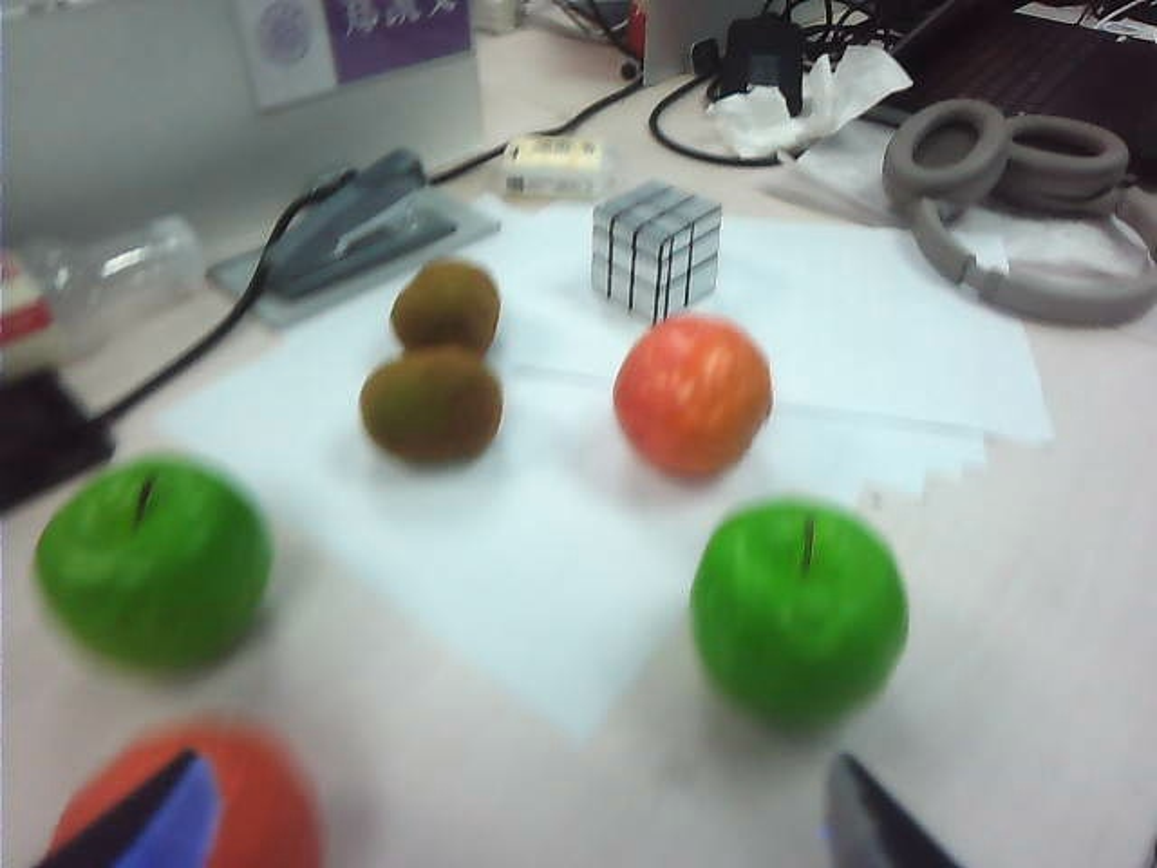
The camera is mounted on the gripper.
1. Is the green apple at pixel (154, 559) too wide to go between the gripper's fingers at their full opening of 60 mm? Write 1 for yes and 0 for no.
1
2. Which way along the image's horizontal axis does the kiwi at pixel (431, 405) need to go to meet the green apple? Reply with left or right.
left
3. quick one: in the image, would the green apple go down or up to get to the kiwi?
up
4. Does the kiwi measure less than 100 mm in width? Write 1 for yes and 0 for no.
1
